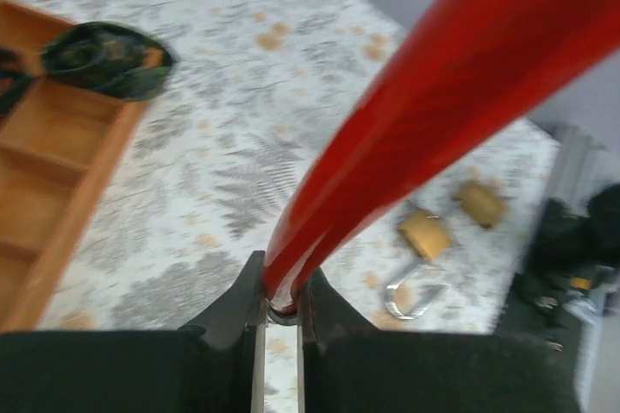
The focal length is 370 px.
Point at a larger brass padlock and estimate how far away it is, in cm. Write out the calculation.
Position in the image: (481, 202)
Opposite edges: (463, 184), (500, 221)
Apparent span = sqrt((500 - 463)^2 + (221 - 184)^2) = 52 px
True span ≈ 6.8 cm
Distance from the camera = focal length * true span / apparent span = 370 * 6.8 / 52 = 48.4 cm
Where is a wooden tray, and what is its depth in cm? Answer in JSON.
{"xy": [14, 183], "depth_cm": 35.9}
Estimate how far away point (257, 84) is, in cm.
51.1
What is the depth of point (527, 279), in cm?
47.8
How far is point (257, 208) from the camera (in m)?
0.426
